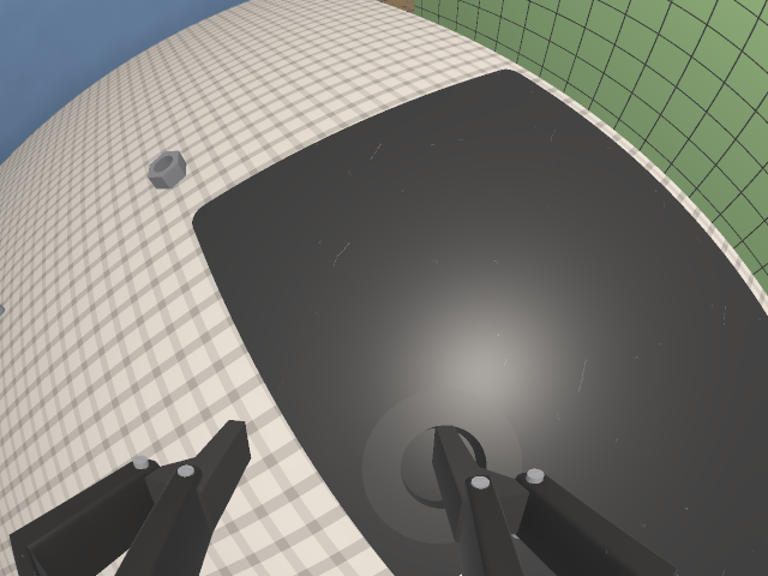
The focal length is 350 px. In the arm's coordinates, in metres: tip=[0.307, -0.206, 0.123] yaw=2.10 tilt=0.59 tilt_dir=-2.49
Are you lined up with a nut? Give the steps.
Nut: pixel (169, 174)
Spot straight below the gripper: (351, 446)
Gap right in the image: about -0.132 m
Gap up in the image: about 0.161 m
Image right, in the arm's axes = (cos(yaw), sin(yaw)) = (cos(2.10), sin(2.10)) = (-0.505, 0.863)
Image up, in the arm's axes = (-sin(yaw), cos(yaw)) = (-0.863, -0.505)
Move = gap right * image right + gap up * image up = -0.132 * (-0.505, 0.863) + 0.161 * (-0.863, -0.505) = (-0.072, -0.195) m
New position = tip + move = (0.307, -0.206) + (-0.072, -0.195) = (0.235, -0.401) m
Length of the move = sqrt((-0.072)^2 + (-0.195)^2) = 0.208 m
Lined up (within 0.02 m)? 0.208 >= 0.02, so no
